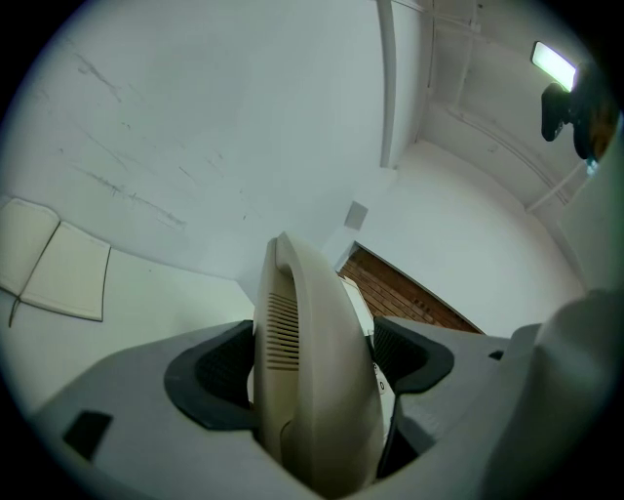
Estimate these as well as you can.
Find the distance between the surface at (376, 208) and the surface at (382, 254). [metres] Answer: Approx. 0.44 metres
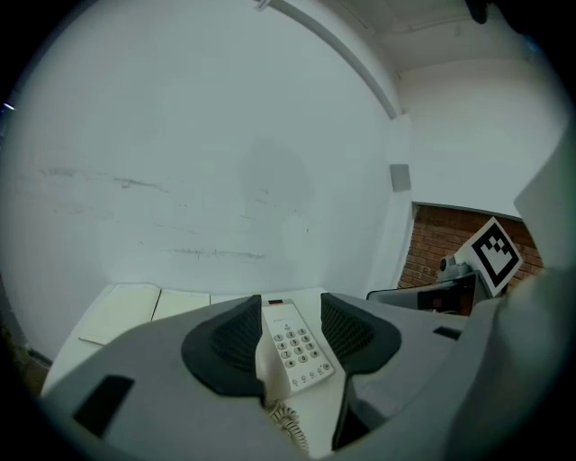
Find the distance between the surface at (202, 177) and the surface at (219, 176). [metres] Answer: Approx. 0.05 metres
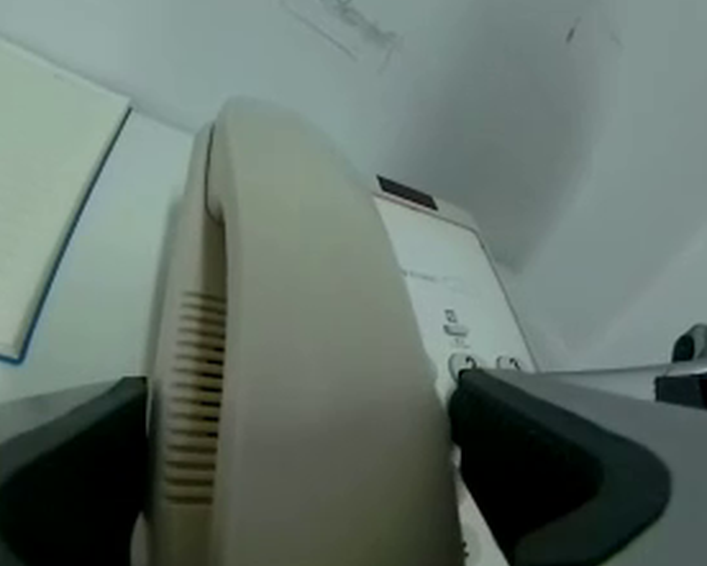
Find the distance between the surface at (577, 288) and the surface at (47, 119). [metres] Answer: Approx. 0.78 metres
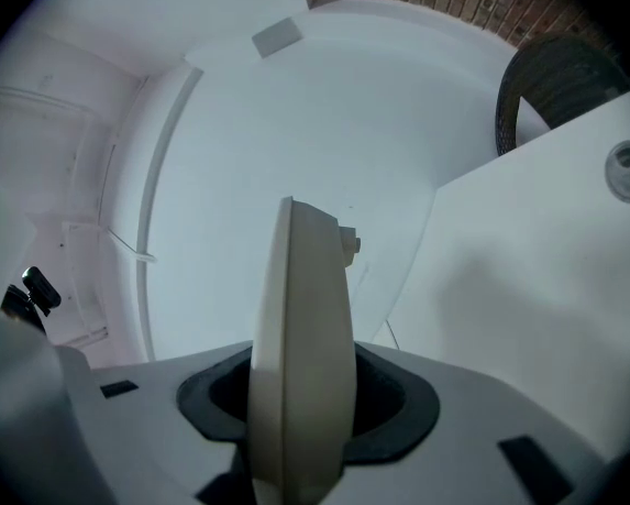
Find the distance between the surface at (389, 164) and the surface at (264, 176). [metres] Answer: Approx. 0.46 metres
